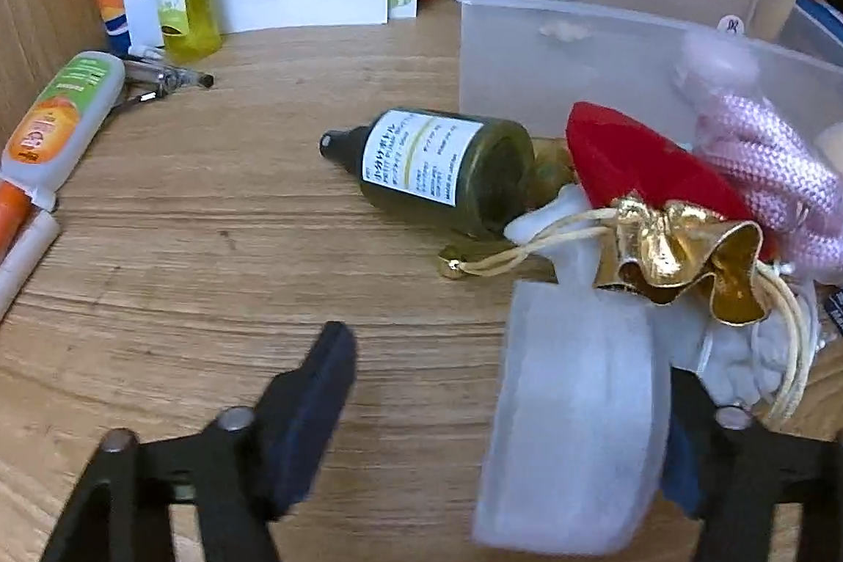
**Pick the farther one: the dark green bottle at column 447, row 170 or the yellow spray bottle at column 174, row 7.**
Of the dark green bottle at column 447, row 170 and the yellow spray bottle at column 174, row 7, the camera is farther from the yellow spray bottle.

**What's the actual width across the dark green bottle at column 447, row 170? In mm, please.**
The dark green bottle at column 447, row 170 is roughly 37 mm across.

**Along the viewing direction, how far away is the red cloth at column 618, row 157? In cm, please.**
The range from the camera to the red cloth at column 618, row 157 is 12.4 cm.

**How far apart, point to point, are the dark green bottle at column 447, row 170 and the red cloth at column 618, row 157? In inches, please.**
Taking depth into account, the dark green bottle at column 447, row 170 and the red cloth at column 618, row 157 are 2.0 in apart.

